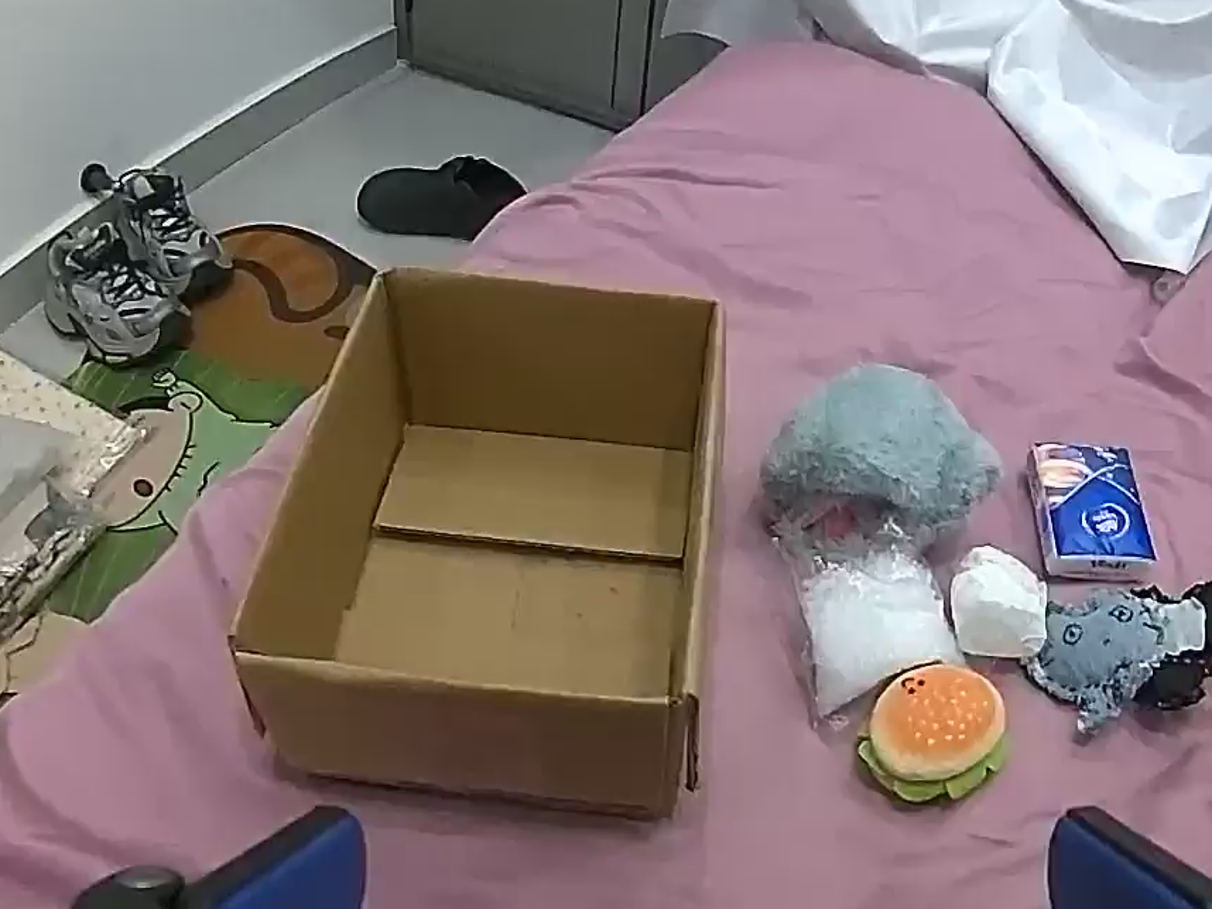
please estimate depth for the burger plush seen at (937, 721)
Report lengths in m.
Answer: Around 0.392 meters.
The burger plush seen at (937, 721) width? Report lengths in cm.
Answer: Roughly 5.4 centimeters.
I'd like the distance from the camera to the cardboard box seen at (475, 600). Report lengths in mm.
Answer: About 437 millimeters from the camera.
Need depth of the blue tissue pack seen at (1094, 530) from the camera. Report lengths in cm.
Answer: Somewhere near 46.0 centimeters.
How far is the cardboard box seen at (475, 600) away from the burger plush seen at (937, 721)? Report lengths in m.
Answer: Around 0.196 meters.
